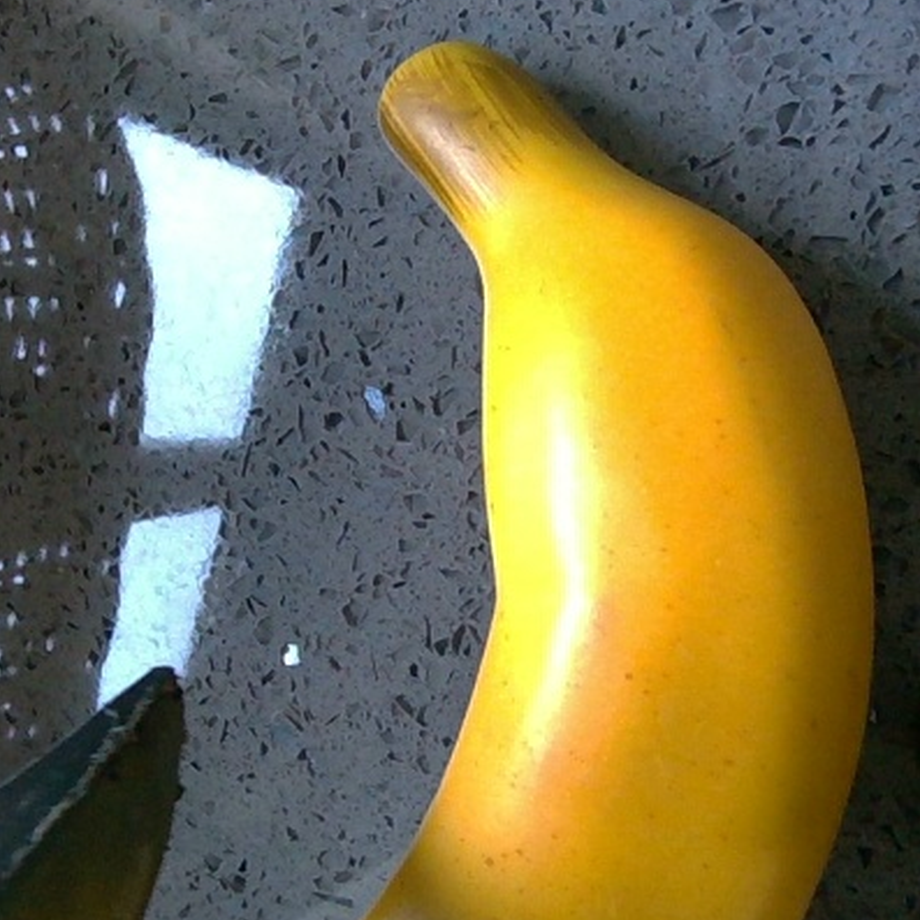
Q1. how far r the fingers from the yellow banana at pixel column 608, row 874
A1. About 2.6 cm

